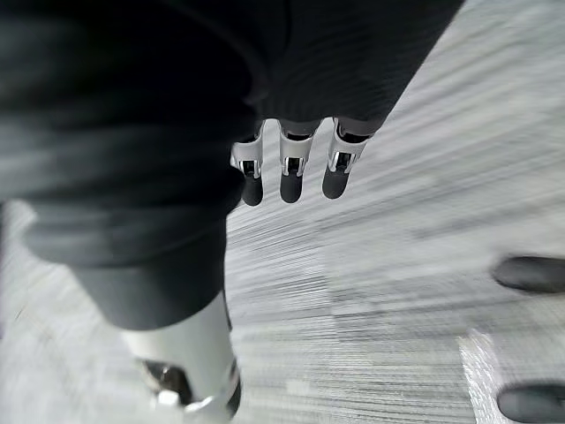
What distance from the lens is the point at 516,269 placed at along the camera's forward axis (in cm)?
47.0

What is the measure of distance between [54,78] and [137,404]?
1.51 meters

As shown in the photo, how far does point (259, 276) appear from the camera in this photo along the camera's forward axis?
0.81 metres

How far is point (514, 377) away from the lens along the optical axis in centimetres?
46.1

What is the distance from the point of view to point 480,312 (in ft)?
1.63

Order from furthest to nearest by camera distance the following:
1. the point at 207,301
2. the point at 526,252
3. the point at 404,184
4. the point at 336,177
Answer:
the point at 404,184 > the point at 526,252 > the point at 336,177 > the point at 207,301

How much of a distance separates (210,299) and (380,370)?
662mm

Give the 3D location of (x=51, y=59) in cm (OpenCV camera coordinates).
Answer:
(-2.9, -2.1, 3.4)

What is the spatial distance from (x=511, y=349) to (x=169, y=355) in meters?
0.63

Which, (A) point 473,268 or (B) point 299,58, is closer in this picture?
(B) point 299,58

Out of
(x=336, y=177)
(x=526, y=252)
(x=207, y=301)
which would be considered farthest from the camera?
(x=526, y=252)

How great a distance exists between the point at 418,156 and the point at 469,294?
11.55 inches

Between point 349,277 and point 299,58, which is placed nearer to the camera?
point 299,58

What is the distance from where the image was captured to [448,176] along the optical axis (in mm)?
538

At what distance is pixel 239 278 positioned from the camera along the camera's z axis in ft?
2.81

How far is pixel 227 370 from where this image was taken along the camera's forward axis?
71mm

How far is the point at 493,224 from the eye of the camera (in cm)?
49.2

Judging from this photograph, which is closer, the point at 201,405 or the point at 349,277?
the point at 201,405

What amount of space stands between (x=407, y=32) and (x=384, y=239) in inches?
23.05

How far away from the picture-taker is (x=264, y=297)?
79.4 centimetres

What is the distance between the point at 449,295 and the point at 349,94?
0.58 m

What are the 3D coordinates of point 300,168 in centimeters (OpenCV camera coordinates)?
(1.6, -3.5, 17.1)

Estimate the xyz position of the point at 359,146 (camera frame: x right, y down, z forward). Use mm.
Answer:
(45, -41, 143)
